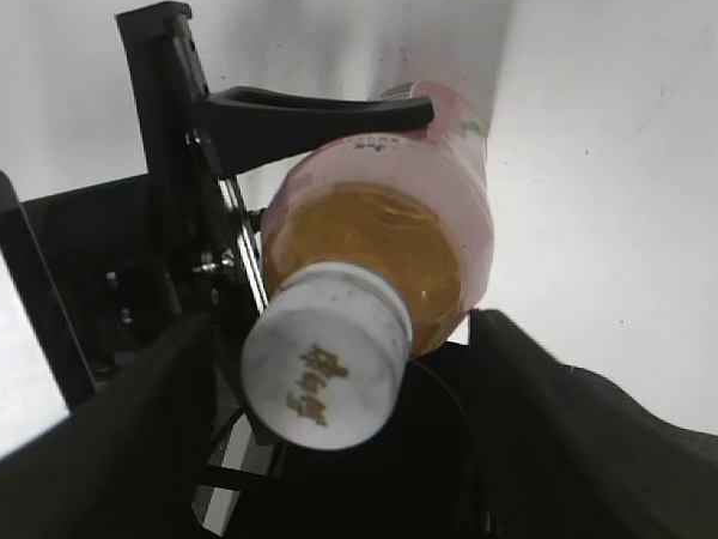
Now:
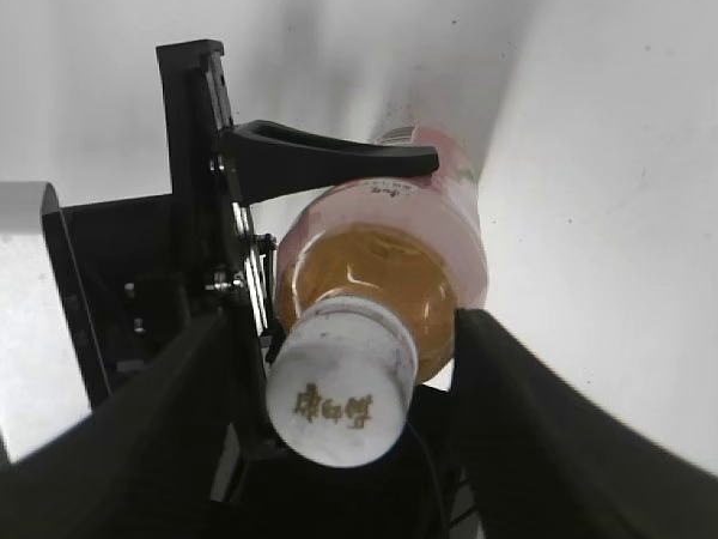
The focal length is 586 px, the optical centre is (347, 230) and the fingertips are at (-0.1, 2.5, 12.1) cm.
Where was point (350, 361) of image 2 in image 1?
[327, 335]
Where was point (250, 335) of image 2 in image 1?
[250, 316]
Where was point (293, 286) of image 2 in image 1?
[276, 259]
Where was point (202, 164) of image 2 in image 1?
[178, 138]
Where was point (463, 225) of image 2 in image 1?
[462, 177]
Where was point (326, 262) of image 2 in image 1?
[308, 230]
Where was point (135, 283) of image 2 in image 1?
[117, 271]
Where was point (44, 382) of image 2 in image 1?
[14, 385]
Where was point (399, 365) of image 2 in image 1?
[387, 337]
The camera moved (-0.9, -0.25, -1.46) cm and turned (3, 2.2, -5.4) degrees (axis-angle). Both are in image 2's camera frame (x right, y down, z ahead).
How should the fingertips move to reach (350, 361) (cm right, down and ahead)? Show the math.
Same point in image 1: (327, 335)
Lens distortion: small
Corrected for the turn = (327, 335) rotated by (-3, -2.2, 5.4) degrees = (293, 364)
Parallax in x = 293 - 350 = -57 px
Pixels from centre = 293 - 347 = -54 px
Depth = (focal length · move right - pixels from centre · move ahead) / parallax = (586 · (-0.9) - (-54) · (-1.46)) / (-57) = (-527.4 - 78.84) / (-57) = -606.24 / (-57) = 10.6 cm
Right of the camera = (x - centre x) · depth / focal length = (350 - 347) · 10.6 / 586 = 0.1 cm
Down from the camera = (y - centre y) · depth / focal length = (361 - 230) · 10.6 / 586 = 2.4 cm
Offset = (right, down, depth) - fingertips = (0.1, 2.4, 10.6) - (-0.1, 2.5, 12.1) = (0.2, -0.1, -1.5) cm
Is that point where the fingertips would close? yes
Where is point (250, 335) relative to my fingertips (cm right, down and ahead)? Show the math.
Same point in image 1: (250, 316)
Lens distortion: small
Corrected for the turn = (250, 316) rotated by (-3, -2.2, 5.4) degrees = (217, 338)
Parallax in x = 217 - 250 = -33 px
Pixels from centre = 217 - 347 = -130 px
Depth = (focal length · move right - pixels from centre · move ahead) / parallax = (586 · (-0.9) - (-130) · (-1.46)) / (-33) = (-527.4 - 189.8) / (-33) = -717.2 / (-33) = 21.7 cm
Right of the camera = (x - centre x) · depth / focal length = (250 - 347) · 21.7 / 586 = -3.6 cm
Down from the camera = (y - centre y) · depth / focal length = (335 - 230) · 21.7 / 586 = 3.9 cm
Offset = (right, down, depth) - fingertips = (-3.6, 3.9, 21.7) - (-0.1, 2.5, 12.1) = (-3.5, 1.4, 9.6) cm
Is that point where the fingertips would close? no
